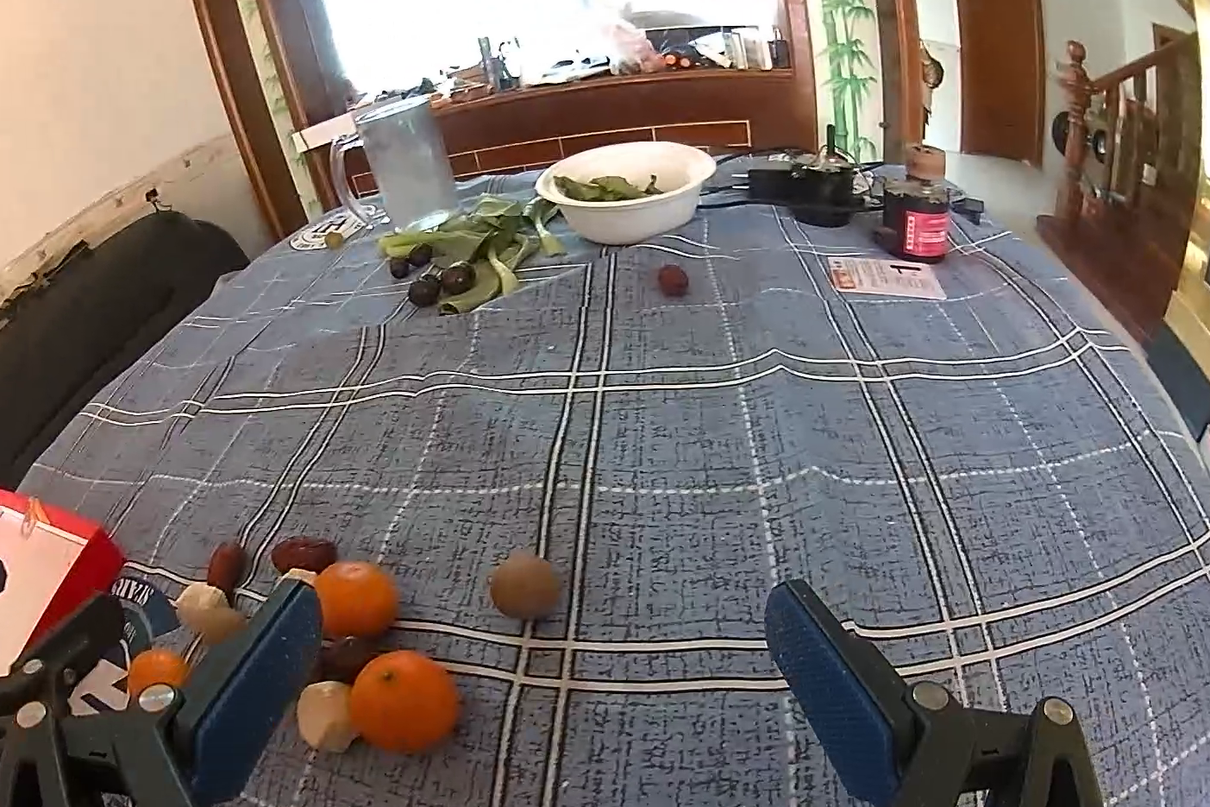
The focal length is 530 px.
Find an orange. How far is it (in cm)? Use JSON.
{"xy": [404, 700], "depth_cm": 13.5}
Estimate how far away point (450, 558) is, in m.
0.207
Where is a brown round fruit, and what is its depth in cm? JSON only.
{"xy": [523, 583], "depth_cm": 17.0}
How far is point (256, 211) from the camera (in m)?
1.528
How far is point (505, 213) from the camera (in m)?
0.451
